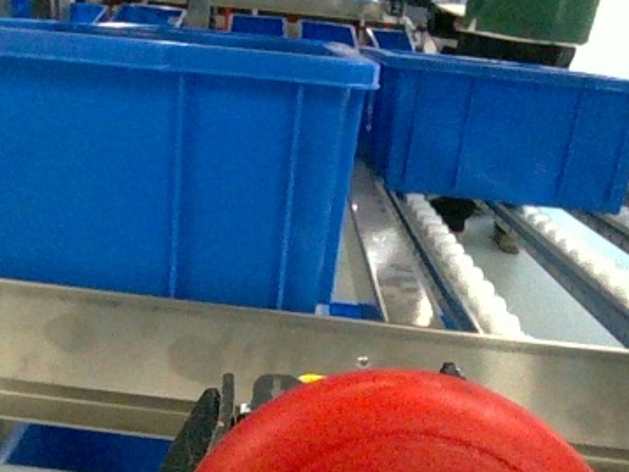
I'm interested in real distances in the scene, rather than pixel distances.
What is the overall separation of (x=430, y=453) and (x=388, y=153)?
0.871 metres

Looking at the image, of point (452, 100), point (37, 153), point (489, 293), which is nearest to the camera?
point (37, 153)

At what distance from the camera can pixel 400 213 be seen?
2.896ft

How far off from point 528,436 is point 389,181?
2.844ft

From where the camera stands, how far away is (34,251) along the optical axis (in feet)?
1.430

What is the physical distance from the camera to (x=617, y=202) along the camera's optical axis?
3.167ft

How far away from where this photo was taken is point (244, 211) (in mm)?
424

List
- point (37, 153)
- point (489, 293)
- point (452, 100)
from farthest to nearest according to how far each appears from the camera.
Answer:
point (452, 100) → point (489, 293) → point (37, 153)

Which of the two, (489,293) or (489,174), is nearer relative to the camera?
(489,293)

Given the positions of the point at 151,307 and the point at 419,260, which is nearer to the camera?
the point at 151,307

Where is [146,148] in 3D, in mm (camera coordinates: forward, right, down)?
(414, -99, -52)

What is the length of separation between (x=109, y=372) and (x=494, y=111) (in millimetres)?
640

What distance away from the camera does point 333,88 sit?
394 mm

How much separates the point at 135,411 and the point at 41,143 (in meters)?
0.177

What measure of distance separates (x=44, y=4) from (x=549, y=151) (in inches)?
30.61

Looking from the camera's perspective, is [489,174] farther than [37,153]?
Yes

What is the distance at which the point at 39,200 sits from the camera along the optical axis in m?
0.425

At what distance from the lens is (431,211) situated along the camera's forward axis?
2.729 ft

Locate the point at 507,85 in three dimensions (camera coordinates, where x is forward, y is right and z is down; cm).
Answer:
(89.8, 23.6, -18.6)

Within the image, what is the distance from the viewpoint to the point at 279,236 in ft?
1.399

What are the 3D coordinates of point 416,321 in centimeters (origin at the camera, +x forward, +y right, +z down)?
(47.7, 6.7, 5.8)

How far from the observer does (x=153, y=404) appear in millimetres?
444

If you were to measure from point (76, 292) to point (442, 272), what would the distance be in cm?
36.7
